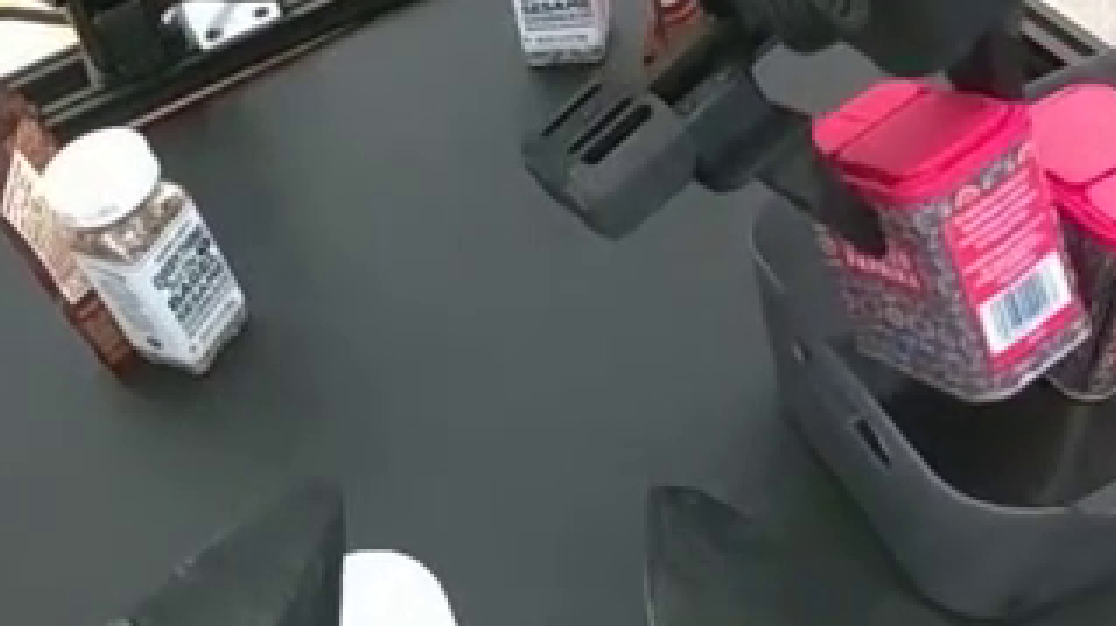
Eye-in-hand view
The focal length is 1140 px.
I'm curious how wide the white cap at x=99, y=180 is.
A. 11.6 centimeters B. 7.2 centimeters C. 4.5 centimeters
C.
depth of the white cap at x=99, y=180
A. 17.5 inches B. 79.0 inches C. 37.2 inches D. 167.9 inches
A.
